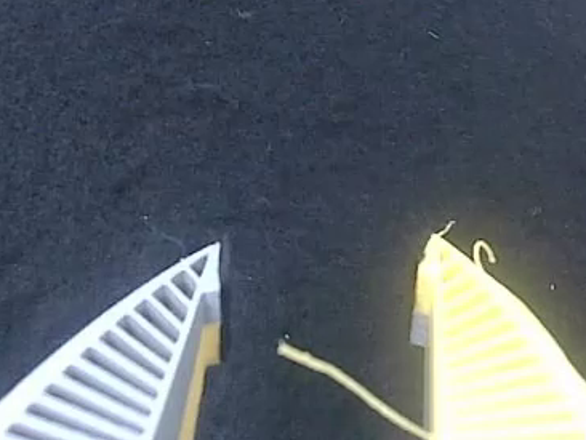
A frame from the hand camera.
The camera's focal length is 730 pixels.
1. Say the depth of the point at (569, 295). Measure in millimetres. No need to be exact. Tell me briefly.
Close to 217mm.
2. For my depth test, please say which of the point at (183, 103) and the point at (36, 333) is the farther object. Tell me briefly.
the point at (183, 103)
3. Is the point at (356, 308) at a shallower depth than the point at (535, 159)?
Yes
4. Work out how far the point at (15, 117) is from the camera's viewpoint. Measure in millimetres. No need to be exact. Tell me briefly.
Its depth is about 206mm.
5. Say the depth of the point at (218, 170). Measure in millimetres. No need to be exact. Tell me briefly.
About 211mm.
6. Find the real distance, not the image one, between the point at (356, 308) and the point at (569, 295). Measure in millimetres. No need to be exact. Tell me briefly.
Around 66mm, point to point.
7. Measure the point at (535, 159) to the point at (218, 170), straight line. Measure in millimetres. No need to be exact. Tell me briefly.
Somewhere around 104mm.
